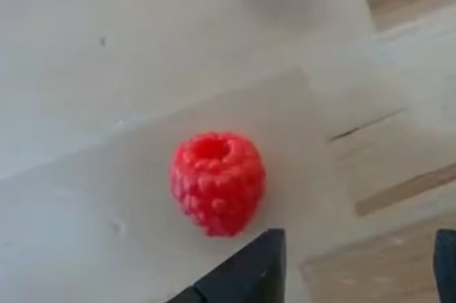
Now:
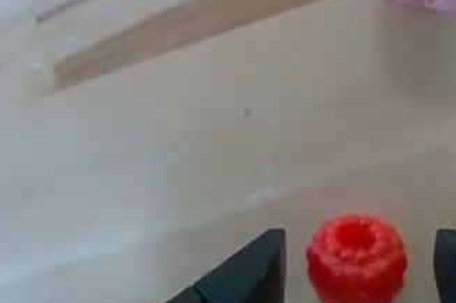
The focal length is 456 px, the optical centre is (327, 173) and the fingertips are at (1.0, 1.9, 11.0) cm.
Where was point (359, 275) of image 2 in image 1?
[213, 182]
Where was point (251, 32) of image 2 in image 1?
out of view
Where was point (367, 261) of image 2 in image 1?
[221, 168]
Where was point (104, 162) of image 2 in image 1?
out of view
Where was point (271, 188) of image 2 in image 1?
[135, 115]
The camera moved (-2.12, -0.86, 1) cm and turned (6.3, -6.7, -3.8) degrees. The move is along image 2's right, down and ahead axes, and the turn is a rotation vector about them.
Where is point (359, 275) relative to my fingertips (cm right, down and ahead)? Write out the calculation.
Match in image 1: (213, 182)
Lens distortion: small
With the camera's turn undone = (213, 182) rotated by (-6.3, 6.7, 3.8) degrees = (266, 226)
Disparity in x = 266 - 359 = -93 px
Pixels from centre = 266 - 327 = -61 px
Depth = (focal length * move right - pixels from centre * move ahead) / disparity = (456 * (-2.12) - (-61) * 1) / (-93) = (-966.72 - (-61)) / (-93) = -905.72 / (-93) = 9.7 cm
Right of the camera = (x - centre x) * depth / focal length = (359 - 327) * 9.7 / 456 = 0.7 cm
Down from the camera = (y - centre y) * depth / focal length = (275 - 173) * 9.7 / 456 = 2.2 cm
From the fingertips = (right, down, depth) - fingertips = (0.7, 2.2, 9.7) - (1.0, 1.9, 11.0) = (-0.3, 0.3, -1.3) cm
Is that point where the fingertips would close? yes
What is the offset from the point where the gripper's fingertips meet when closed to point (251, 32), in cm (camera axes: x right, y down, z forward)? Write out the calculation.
Match in image 1: out of view, so can't triangulate
Estimated depth ≈ 11.1 cm
Right of the camera = (x - centre x) * depth / focal length = (251 - 327) * 11.1 / 456 = -1.9 cm
Down from the camera = (y - centre y) * depth / focal length = (32 - 173) * 11.1 / 456 = -3.4 cm
From the fingertips = (right, down, depth) - fingertips = (-1.9, -3.4, 11.1) - (1.0, 1.9, 11.0) = (-2.9, -5.3, 0.1) cm
Is that point where the fingertips would close? no
